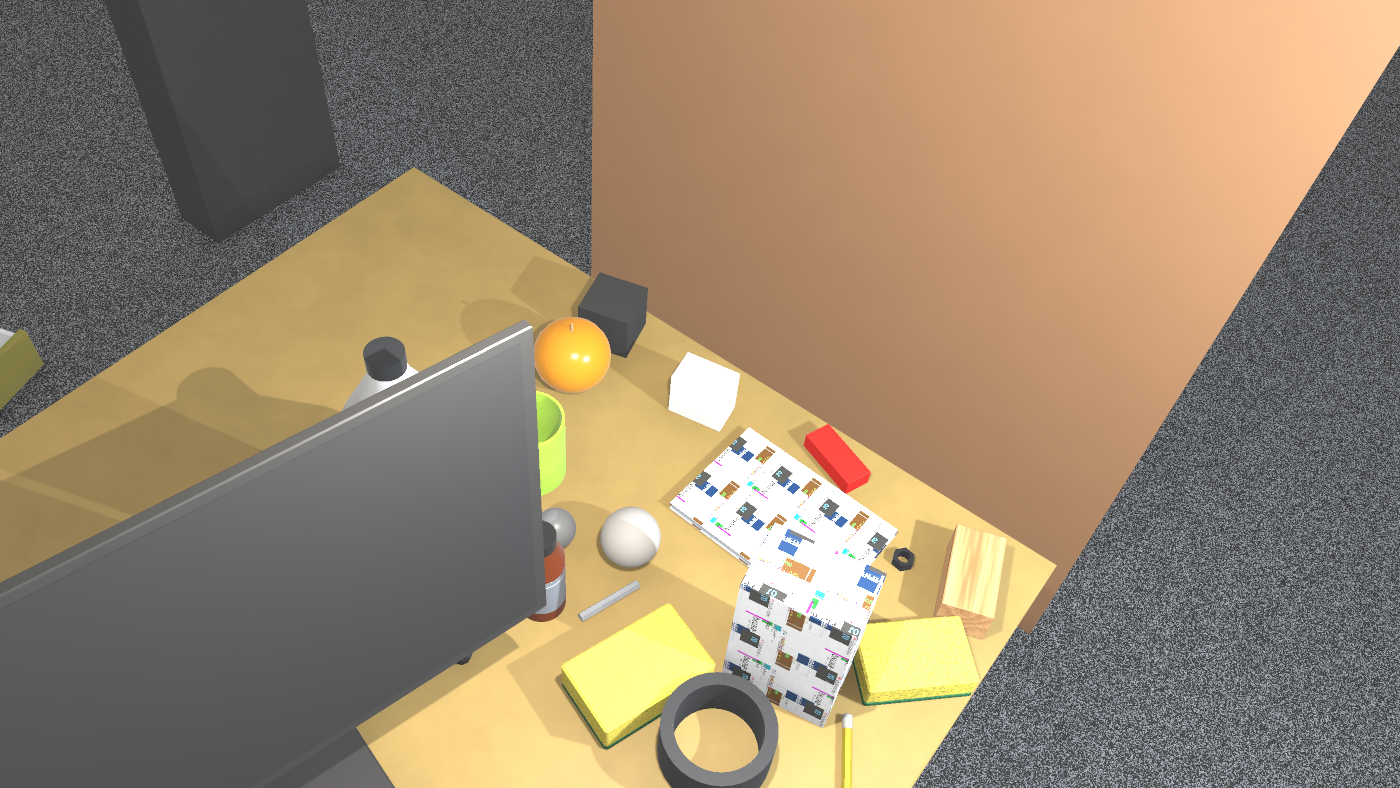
| the box at pixel x=800, y=621 depth estimate | 910 millimetres |
| depth offset the point at x=681, y=386 relative to the point at x=647, y=723 | 186 millimetres |
| depth to the block at pixel x=703, y=391 | 1180 millimetres |
| how much farther the point at x=158, y=419 is than the point at x=519, y=705 | 161 millimetres |
| depth of the cube at pixel x=616, y=311 | 1236 millimetres |
| the point at x=165, y=285 distance from the block at pixel x=703, y=391 | 1416 millimetres |
| the point at x=417, y=670 depth from viewpoint | 867 millimetres |
| more distant of the point at x=165, y=285 / the point at x=318, y=566 | the point at x=165, y=285 |
